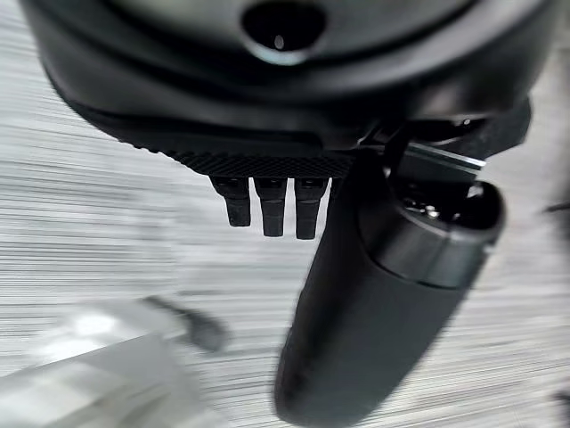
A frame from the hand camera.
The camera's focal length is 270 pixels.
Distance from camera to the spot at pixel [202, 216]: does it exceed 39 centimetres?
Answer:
Yes
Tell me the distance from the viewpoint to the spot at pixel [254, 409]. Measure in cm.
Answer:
Around 56.0 centimetres
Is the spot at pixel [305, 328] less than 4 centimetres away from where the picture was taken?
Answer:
No
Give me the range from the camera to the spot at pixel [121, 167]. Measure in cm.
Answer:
Around 48.8 centimetres
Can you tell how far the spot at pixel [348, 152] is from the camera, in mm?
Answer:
Around 66 millimetres
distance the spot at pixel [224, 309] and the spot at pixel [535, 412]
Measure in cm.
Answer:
Around 105.1 centimetres
